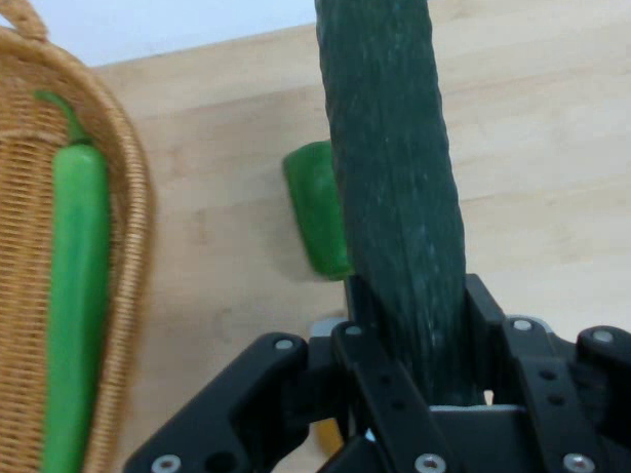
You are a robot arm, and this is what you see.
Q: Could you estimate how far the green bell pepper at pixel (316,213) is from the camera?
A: I'd say 13.0in.
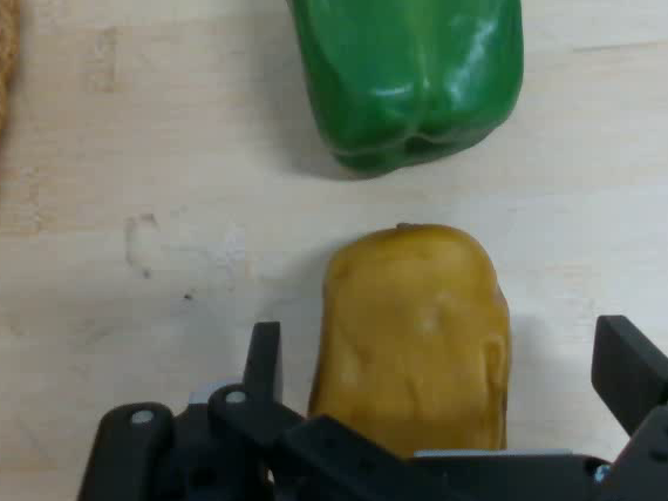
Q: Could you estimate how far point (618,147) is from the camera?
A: I'd say 8.6in.
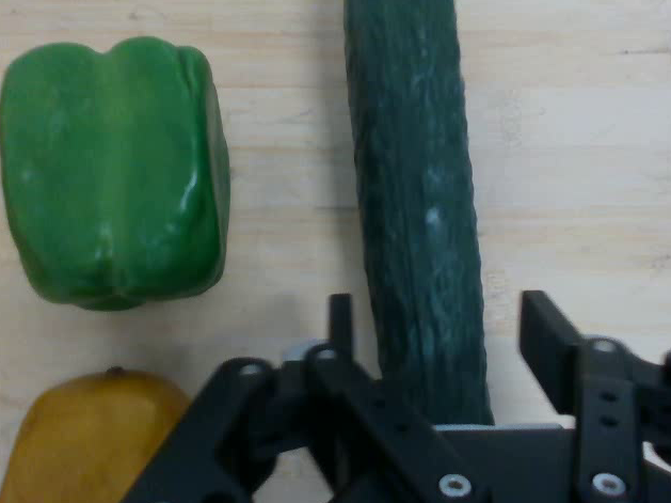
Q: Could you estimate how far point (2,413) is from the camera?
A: I'd say 8.2in.
